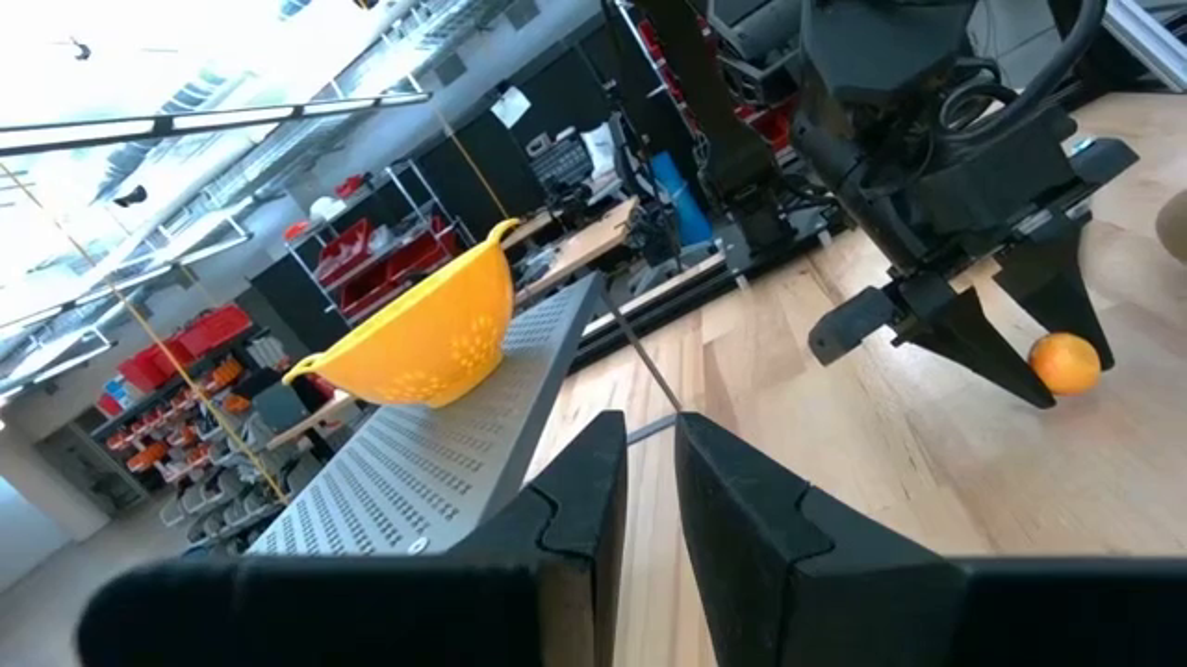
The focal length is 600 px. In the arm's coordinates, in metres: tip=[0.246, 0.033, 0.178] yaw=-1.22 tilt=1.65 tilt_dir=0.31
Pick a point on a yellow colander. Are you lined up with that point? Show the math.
Yellow colander: at (421, 351)
Where the gripper would land, going straight down: below the picture
Offset right in the picture ≈ -0.128 m
Offset up in the picture ≈ 0.244 m
Picture right, in the arm's axes = (cos(yaw), sin(yaw)) = (cos(-1.22), sin(-1.22)) = (0.344, -0.939)
Picture up, in the arm's axes = (-sin(yaw), cos(yaw)) = (0.939, 0.344)
Move = offset right * picture right + offset up * picture up = -0.128 * (0.344, -0.939) + 0.244 * (0.939, 0.344) = (0.185, 0.204) m
Target = tip + move = (0.246, 0.033) + (0.185, 0.204) = (0.431, 0.237) m
Distance to move = sqrt(0.185^2 + 0.204^2) = 0.275 m
Lined up (within 0.02 m)? 0.275 >= 0.02, so no
